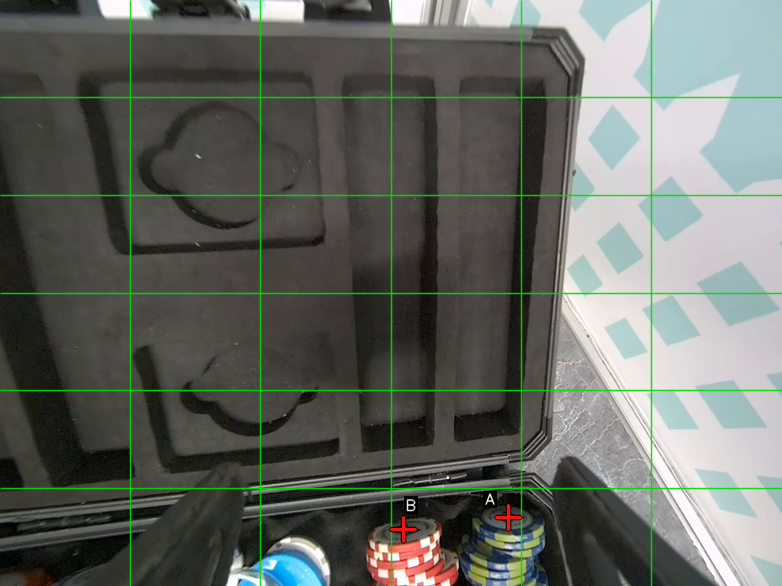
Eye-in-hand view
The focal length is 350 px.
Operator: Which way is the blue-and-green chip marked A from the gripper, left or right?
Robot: Right, judging by the image.
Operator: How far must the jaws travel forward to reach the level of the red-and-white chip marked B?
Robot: Around 55mm forward.
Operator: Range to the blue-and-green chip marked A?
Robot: The blue-and-green chip marked A sits about 203mm away.
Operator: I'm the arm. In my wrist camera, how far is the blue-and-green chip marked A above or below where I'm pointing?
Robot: 112mm down.
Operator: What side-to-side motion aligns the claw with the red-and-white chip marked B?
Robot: Roughly 4mm right.
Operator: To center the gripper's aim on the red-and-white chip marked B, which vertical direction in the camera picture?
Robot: Down, in the camera frame.
